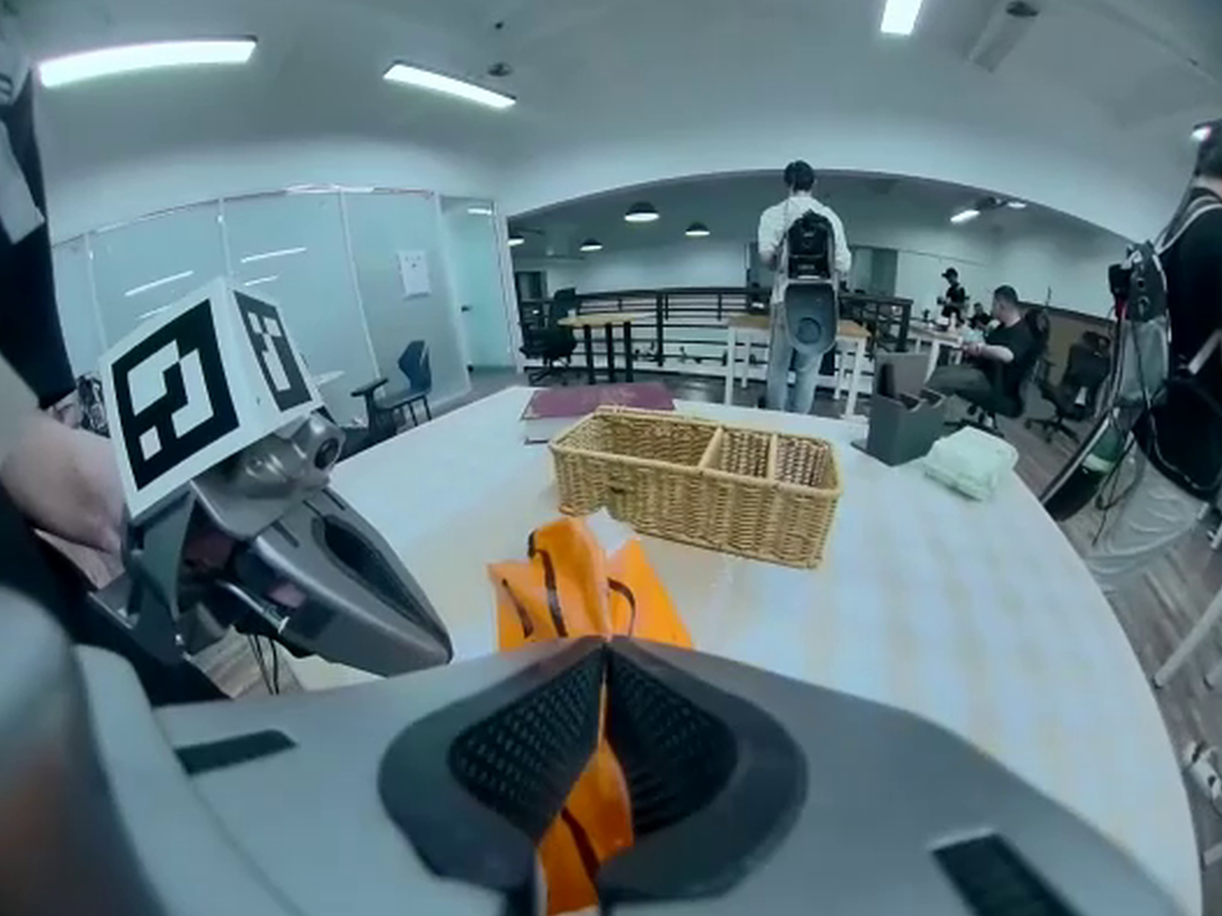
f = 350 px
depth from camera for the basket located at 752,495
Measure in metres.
0.305

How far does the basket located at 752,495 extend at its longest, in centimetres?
28.9

